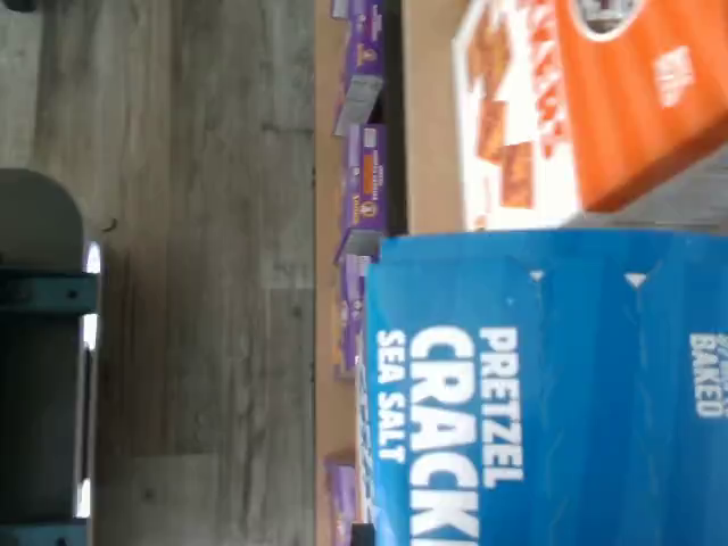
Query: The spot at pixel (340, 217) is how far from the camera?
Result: 97.5 cm from the camera.
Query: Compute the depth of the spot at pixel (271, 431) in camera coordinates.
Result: Depth: 104.0 cm.
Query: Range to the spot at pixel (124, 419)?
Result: Its depth is about 101.3 cm.
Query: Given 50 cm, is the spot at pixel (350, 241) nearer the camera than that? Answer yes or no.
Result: No.
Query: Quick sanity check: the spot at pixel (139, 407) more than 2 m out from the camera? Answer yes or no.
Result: No.
